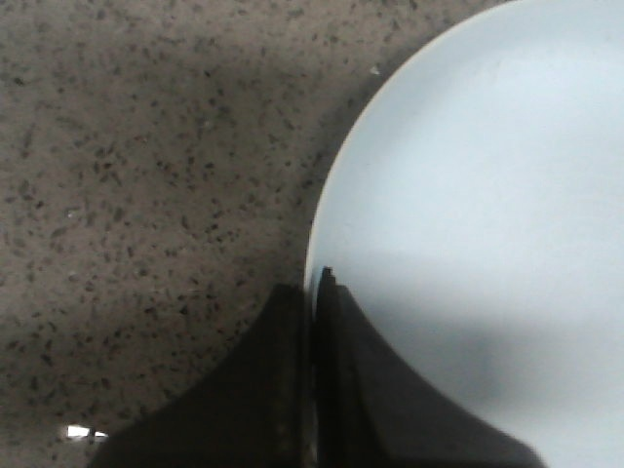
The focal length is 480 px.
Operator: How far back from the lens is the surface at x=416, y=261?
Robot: 145 mm or so.
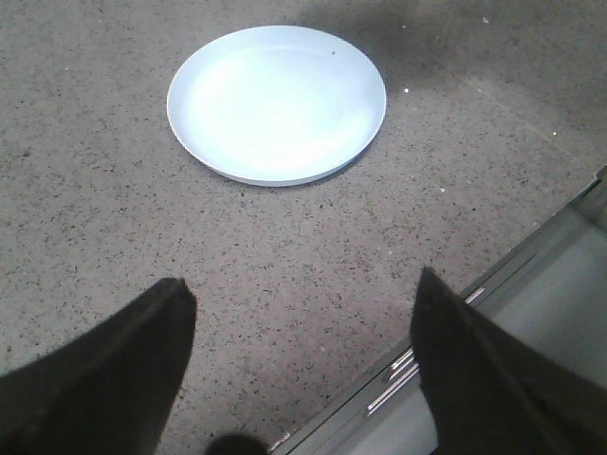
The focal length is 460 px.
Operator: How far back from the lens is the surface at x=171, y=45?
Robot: 459 mm or so.
